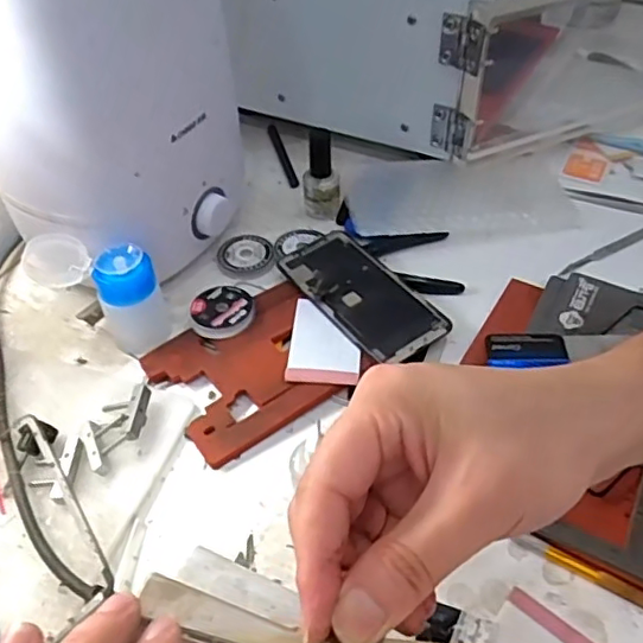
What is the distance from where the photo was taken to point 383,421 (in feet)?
0.713

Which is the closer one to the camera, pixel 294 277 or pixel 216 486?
pixel 216 486

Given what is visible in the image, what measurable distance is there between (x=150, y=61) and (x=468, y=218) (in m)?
0.274

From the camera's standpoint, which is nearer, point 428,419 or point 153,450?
point 428,419

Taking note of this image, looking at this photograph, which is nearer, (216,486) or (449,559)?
(449,559)

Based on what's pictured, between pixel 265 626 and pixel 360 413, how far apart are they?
0.073 metres

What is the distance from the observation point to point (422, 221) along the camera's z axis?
0.533 m

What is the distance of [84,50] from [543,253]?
371 millimetres

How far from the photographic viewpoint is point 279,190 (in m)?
0.613

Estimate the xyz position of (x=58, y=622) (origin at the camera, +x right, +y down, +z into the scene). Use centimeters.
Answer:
(-13.7, 15.7, 34.5)

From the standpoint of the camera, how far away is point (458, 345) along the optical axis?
47.7cm

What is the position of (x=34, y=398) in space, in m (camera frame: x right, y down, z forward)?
(-0.195, 0.052, 0.451)

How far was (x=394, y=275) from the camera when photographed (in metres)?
0.510

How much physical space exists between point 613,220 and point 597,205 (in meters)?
0.022

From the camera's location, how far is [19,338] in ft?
1.621

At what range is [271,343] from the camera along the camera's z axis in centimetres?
47.2

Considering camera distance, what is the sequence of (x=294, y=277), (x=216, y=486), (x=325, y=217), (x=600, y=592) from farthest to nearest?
(x=325, y=217) > (x=294, y=277) > (x=216, y=486) > (x=600, y=592)

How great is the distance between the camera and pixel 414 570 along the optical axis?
0.664ft

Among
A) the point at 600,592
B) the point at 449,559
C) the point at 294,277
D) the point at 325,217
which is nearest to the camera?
the point at 449,559

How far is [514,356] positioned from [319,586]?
0.973 feet

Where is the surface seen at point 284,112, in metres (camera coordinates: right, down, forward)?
(-0.036, -0.203, 0.642)

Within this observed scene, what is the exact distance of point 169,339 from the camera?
1.584 feet

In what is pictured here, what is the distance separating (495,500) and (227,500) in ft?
0.775
